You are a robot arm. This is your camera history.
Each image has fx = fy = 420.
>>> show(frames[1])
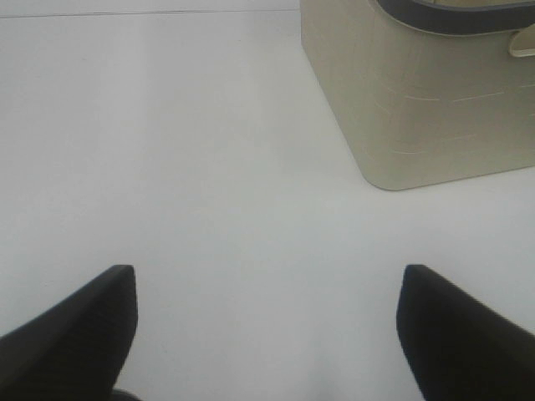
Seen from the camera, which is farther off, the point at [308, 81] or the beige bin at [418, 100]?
The point at [308, 81].
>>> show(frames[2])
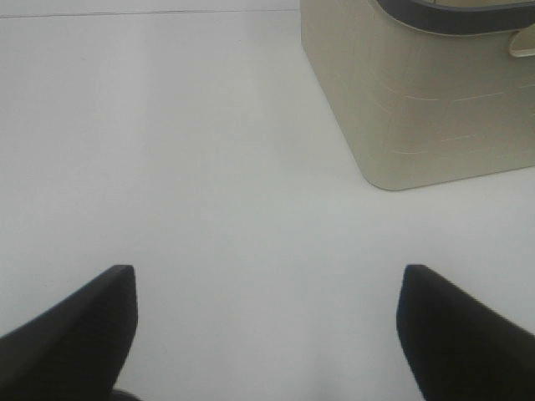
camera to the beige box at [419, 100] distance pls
I'd estimate 34.0 centimeters.
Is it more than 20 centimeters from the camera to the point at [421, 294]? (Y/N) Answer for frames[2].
N
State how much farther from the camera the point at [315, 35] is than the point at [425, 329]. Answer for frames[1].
Around 41.2 centimeters deeper.
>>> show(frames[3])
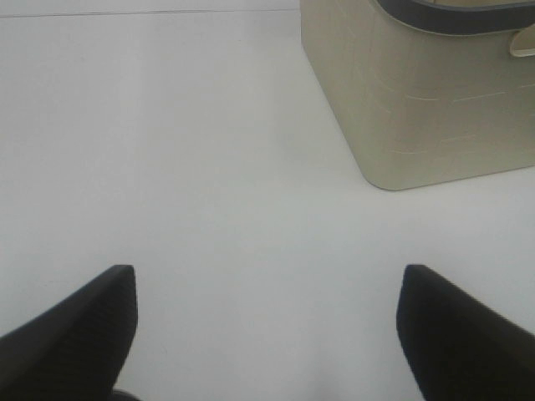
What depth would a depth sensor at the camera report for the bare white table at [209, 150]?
Somewhere near 48.8 centimeters.
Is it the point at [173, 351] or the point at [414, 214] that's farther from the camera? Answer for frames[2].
The point at [414, 214] lies farther out.
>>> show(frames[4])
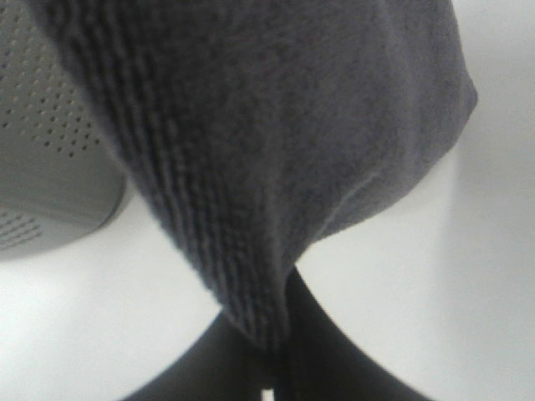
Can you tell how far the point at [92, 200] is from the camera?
Looks like 29.5 centimeters.
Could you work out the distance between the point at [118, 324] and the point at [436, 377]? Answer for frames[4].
That's roughly 19.3 centimeters.
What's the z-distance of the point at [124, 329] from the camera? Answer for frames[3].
Roughly 10.9 centimeters from the viewpoint.
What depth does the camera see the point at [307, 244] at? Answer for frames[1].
Depth: 40.8 centimeters.
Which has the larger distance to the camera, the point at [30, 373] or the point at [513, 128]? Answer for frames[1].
The point at [513, 128], it's more distant.
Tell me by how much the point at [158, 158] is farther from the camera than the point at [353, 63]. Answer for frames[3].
The point at [158, 158] is 8.1 centimeters farther back.
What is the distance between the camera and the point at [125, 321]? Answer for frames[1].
I'd say 11.0 centimeters.
